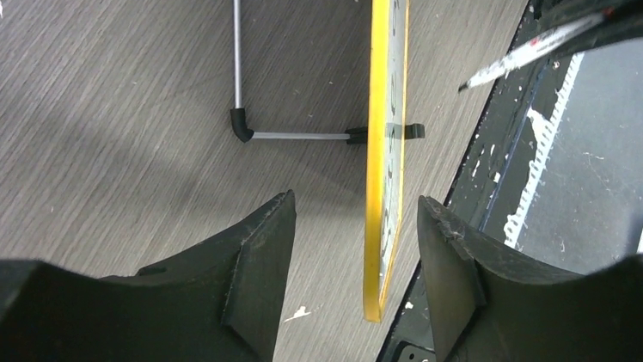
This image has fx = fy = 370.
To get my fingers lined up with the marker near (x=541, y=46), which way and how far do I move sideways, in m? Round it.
Approximately 0.10 m right.

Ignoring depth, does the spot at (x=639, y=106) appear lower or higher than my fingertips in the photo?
The spot at (x=639, y=106) is higher in the photo.

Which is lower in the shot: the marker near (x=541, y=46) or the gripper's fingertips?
The gripper's fingertips are lower in the shot.

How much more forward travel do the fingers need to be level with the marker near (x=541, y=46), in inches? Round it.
I'd say 4 in.

